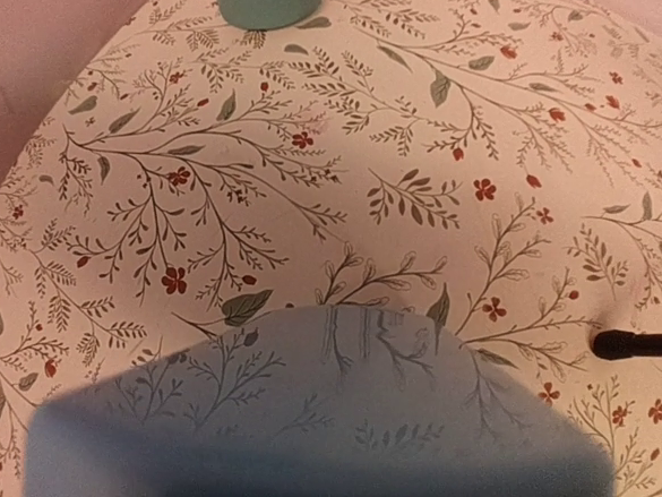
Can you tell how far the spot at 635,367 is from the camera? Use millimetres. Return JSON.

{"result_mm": 189}

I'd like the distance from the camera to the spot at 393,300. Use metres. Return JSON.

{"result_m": 0.217}

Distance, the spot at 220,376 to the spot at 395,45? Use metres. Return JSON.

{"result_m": 0.281}

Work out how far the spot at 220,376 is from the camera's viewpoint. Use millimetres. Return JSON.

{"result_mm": 202}

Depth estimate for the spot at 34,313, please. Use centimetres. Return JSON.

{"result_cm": 22.5}

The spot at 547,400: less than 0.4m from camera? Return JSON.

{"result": true}

